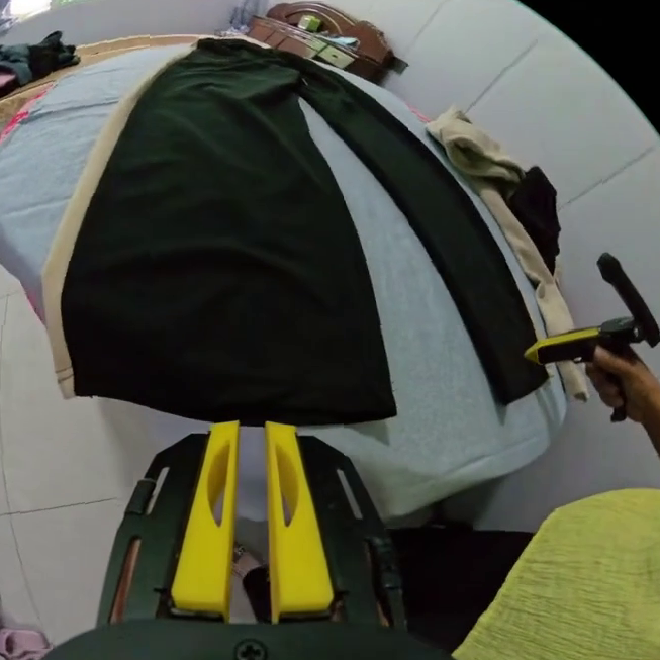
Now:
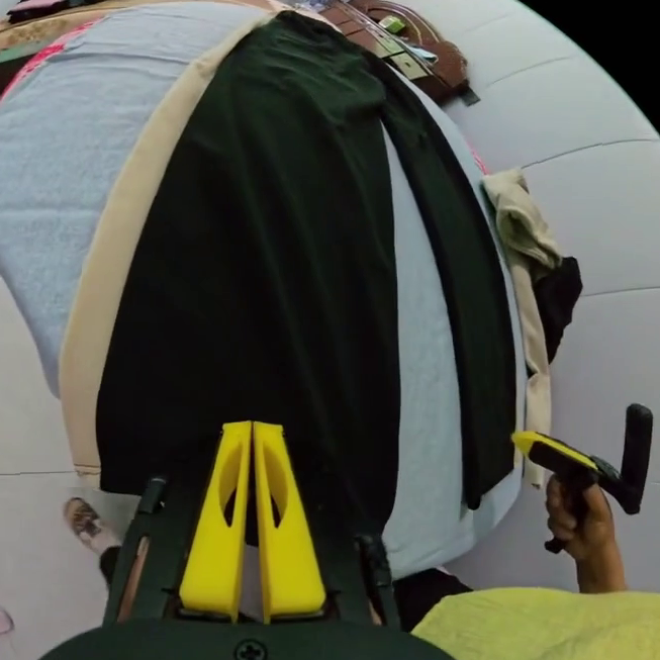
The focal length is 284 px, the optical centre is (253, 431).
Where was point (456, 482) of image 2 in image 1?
[483, 393]
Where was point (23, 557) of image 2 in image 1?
[72, 589]
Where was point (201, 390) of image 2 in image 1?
[176, 294]
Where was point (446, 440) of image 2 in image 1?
[454, 345]
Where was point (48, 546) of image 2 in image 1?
[96, 576]
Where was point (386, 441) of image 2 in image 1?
[375, 332]
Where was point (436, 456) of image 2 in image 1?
[446, 360]
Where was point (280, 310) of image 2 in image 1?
[238, 235]
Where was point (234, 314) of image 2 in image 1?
[199, 242]
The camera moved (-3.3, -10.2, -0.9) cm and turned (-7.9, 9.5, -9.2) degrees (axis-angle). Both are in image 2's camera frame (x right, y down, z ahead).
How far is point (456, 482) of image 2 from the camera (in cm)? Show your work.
Match in image 1: (483, 393)
Lens distortion: too large to triangulate
Depth ~ 28.8 cm
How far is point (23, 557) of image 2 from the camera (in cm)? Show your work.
Match in image 1: (72, 589)
Lens distortion: too large to triangulate
Depth ~ 70.6 cm
